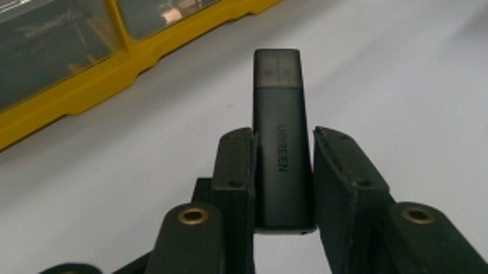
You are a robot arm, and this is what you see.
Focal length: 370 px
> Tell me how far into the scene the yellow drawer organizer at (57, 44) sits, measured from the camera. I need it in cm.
Somewhere near 25.3 cm.
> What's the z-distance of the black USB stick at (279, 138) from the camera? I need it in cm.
Approximately 9.6 cm.
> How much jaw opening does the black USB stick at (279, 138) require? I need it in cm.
Roughly 1.3 cm.
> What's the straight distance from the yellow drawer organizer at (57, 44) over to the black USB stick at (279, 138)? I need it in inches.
The distance is about 8.7 in.
